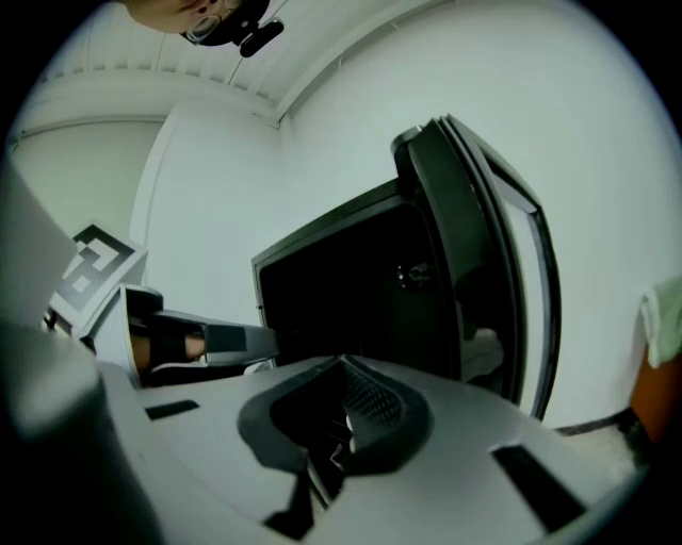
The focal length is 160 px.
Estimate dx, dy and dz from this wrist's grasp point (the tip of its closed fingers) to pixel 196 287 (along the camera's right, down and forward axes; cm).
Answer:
(-75.3, 2.8, 55.9)

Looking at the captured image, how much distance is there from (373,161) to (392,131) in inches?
7.78

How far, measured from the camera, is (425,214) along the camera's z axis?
5.64 inches

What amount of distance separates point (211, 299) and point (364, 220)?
91.6 centimetres

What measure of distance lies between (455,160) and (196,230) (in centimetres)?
110.1

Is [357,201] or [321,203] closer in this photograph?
[357,201]

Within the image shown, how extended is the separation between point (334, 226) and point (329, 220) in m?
0.011

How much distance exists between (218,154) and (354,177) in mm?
995

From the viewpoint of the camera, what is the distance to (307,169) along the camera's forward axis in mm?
1054

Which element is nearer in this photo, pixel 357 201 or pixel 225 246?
pixel 357 201

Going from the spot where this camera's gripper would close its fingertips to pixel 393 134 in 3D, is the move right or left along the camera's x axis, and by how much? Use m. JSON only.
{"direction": "right", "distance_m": 0.270}

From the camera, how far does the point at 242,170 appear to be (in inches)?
37.23

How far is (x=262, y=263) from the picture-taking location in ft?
1.020

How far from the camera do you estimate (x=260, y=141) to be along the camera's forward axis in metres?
1.085

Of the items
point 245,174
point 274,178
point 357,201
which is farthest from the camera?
point 274,178

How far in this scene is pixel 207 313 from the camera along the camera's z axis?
677mm

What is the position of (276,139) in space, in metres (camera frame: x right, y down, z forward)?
(-0.628, -1.257, 1.206)

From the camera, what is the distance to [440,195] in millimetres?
91

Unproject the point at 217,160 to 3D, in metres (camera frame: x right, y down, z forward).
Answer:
(-0.872, -0.785, 0.818)

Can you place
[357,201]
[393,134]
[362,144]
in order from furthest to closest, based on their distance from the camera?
[362,144]
[393,134]
[357,201]

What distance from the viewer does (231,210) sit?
865 mm

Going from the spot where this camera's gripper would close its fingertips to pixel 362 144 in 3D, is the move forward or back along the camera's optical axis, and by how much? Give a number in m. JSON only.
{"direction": "forward", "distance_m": 0.672}

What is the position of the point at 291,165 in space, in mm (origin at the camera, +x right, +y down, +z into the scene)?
(-430, -897, 1170)

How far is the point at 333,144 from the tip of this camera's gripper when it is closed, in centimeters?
121.3

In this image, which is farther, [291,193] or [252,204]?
[291,193]

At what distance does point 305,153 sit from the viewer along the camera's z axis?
106.9 centimetres
